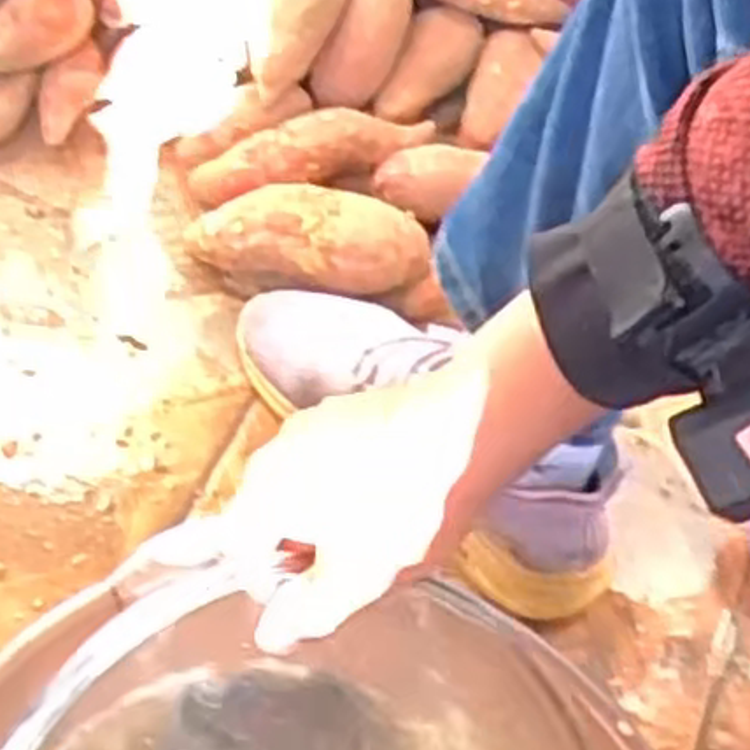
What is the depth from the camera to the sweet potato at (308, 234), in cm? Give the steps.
Opposite edges: (186, 236), (431, 245)
Physical size across the view ≈ 15.8 cm
Apparent size = √((431 − 186)² + (245 − 236)²) = 245 px
Focal length ≈ 1200 px
Depth = focal length × physical size / apparent size = 1200 × 15.8 / 245 = 77.4 cm
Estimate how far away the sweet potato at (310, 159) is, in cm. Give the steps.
Opposite edges: (193, 198), (432, 123)
Physical size across the view ≈ 17.3 cm
Apparent size = √((432 − 193)² + (198 − 123)²) = 250 px
Depth = focal length × physical size / apparent size = 1200 × 17.3 / 250 = 83.0 cm
